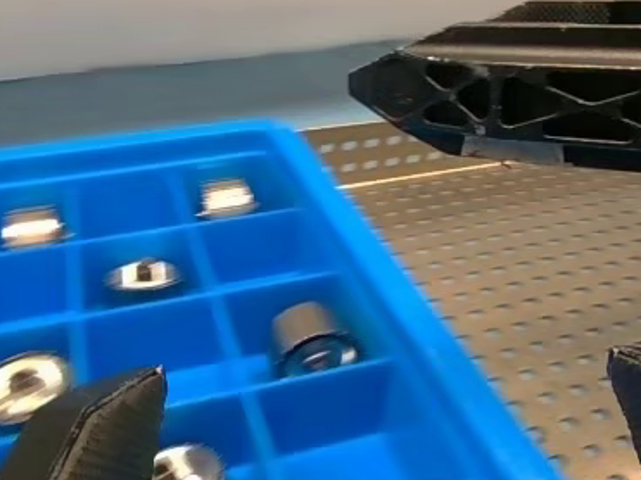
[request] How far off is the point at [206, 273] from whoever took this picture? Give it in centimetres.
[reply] 27.4
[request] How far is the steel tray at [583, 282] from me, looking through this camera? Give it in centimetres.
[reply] 37.2
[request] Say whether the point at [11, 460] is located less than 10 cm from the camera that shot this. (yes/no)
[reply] Yes.
